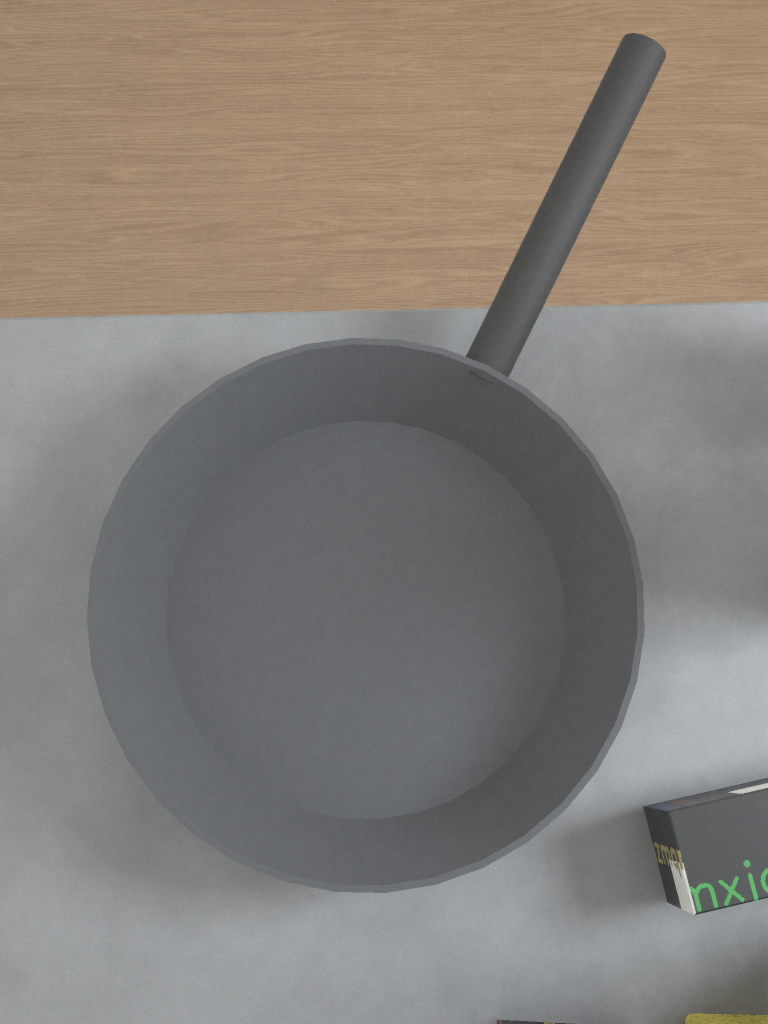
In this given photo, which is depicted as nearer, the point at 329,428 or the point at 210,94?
the point at 329,428

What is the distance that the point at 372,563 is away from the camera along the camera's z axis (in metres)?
0.537

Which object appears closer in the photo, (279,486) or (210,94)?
(279,486)

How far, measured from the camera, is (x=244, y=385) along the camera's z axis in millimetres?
516

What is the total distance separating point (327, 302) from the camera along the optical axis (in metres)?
1.573

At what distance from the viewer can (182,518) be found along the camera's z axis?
0.533 metres

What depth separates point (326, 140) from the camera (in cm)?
162.3

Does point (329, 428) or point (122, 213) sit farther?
point (122, 213)

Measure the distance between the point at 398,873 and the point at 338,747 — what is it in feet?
0.222

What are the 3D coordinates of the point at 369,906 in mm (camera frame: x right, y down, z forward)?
(-6, 176, 509)

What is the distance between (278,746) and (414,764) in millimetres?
62

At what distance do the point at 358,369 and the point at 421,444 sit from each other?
0.164 feet

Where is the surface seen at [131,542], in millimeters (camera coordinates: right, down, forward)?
(-112, 14, 508)

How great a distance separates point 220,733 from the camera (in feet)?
1.703

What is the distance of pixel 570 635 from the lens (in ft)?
1.736

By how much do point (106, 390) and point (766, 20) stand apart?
1.483 m

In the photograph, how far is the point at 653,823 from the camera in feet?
1.667
